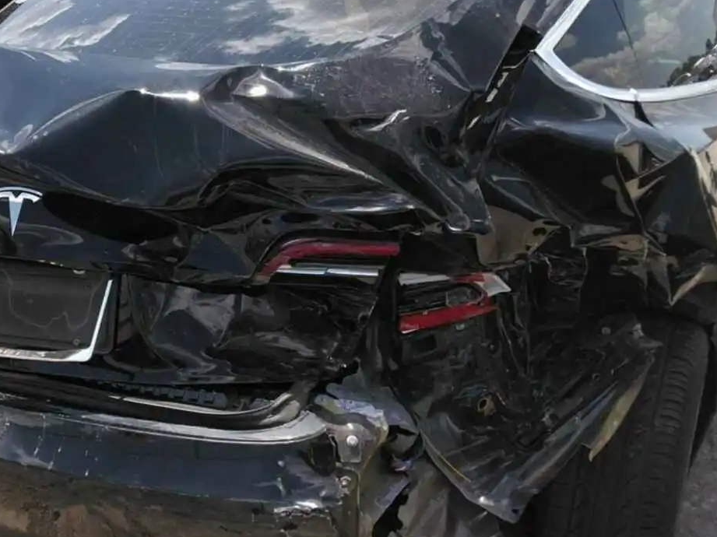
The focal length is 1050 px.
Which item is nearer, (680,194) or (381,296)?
(381,296)

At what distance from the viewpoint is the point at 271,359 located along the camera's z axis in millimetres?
1938

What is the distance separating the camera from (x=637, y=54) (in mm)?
2836

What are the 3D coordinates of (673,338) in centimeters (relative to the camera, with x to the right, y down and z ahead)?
(78, 17, 272)

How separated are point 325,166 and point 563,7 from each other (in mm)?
974

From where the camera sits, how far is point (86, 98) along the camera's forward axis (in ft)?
6.80

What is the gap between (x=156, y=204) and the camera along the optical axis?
1927mm

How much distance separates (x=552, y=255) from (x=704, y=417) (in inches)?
40.1

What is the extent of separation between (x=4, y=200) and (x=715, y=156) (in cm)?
181

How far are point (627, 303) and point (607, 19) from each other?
742 mm

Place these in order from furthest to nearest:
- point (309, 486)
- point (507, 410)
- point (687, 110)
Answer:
point (687, 110) > point (507, 410) > point (309, 486)

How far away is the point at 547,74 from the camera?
2.36 meters

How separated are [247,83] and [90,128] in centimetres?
32

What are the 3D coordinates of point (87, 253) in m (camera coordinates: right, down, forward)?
(-0.52, -0.03, 1.96)

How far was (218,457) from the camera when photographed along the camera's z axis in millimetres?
1883

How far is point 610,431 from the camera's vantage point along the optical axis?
96.0 inches

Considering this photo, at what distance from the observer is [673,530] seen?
2551 millimetres

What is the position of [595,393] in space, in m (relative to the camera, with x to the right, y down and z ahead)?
(0.52, 0.28, 2.41)

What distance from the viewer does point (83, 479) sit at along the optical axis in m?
1.92

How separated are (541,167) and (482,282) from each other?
0.30 metres

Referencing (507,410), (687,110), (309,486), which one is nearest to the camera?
(309,486)

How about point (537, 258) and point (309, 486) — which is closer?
point (309, 486)

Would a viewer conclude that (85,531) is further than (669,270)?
No
